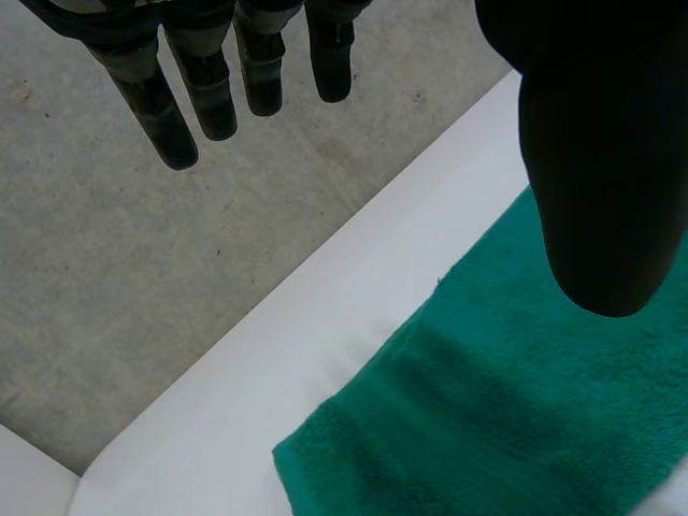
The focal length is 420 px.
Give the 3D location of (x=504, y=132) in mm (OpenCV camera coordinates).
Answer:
(206, -167, 543)

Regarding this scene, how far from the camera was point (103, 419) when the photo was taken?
604mm

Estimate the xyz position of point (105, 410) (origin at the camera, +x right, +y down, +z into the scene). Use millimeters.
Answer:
(-345, 214, 603)

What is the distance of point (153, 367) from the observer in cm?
61.9

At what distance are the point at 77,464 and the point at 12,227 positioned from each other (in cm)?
34.2

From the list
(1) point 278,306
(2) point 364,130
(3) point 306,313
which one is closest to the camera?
(3) point 306,313

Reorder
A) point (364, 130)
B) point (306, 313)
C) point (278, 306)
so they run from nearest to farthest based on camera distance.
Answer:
point (306, 313)
point (278, 306)
point (364, 130)

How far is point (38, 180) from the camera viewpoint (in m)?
0.538

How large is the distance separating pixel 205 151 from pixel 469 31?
0.503m

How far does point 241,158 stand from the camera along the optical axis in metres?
0.626

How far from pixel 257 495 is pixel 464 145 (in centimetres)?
51.0

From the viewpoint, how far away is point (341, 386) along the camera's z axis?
1.084ft

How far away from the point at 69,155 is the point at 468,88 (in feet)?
2.094

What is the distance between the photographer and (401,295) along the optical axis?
38.5cm

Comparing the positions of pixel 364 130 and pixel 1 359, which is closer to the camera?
pixel 1 359

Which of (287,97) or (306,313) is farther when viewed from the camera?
(287,97)

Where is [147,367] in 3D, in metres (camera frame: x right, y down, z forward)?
(-0.290, 0.155, 0.616)

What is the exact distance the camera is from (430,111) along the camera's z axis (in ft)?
2.396

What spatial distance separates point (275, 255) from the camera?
66.4 cm

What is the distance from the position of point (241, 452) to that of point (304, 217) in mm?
395

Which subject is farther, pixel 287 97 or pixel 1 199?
pixel 287 97

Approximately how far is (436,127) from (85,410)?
708mm

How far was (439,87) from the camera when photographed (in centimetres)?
73.0
